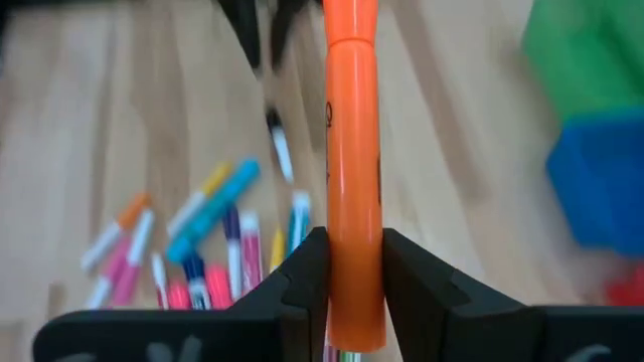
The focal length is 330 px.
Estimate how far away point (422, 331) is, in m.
0.071
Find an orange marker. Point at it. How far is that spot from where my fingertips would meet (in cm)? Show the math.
Where the fingertips would meet: at (354, 238), depth ≈ 10.9 cm
Orange marker: at (356, 316), depth ≈ 9.2 cm
Forward = object depth - fingertip depth = 9.2 - 10.9 = -1.7 cm
Right of the fingertips ≈ -0.1 cm
Down from the fingertips ≈ 1.9 cm
Distance = √(forward² + right² + down²) = √((-1.7)² + (-0.1)² + 1.9²) = 2.6 cm
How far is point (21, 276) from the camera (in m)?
0.307
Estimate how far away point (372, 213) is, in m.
0.096
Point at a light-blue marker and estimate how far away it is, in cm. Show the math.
Location: (197, 227)
Edge pixels: (169, 259), (257, 163)
Apparent size = √((257 - 169)² + (259 - 163)²) = 130 px
Real size ≈ 12.0 cm
Depth = focal length · real size / apparent size = 330 · 12.0 / 130 = 30.5 cm
